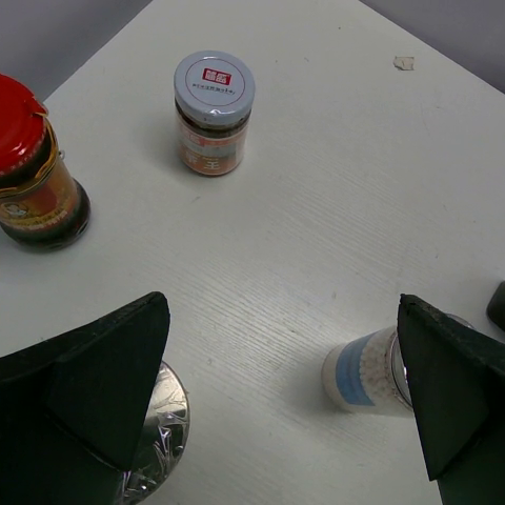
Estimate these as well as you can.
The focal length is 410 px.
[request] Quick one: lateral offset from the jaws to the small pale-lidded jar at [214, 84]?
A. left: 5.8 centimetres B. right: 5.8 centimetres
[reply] A. left: 5.8 centimetres
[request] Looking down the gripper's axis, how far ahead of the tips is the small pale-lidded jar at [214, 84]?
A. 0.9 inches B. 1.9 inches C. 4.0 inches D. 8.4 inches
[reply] D. 8.4 inches
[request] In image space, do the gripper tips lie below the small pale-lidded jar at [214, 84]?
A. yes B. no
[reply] A. yes
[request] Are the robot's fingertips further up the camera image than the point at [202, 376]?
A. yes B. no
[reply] A. yes
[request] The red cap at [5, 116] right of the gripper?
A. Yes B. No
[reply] B. No
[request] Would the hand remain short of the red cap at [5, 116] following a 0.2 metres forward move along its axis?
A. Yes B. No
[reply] B. No
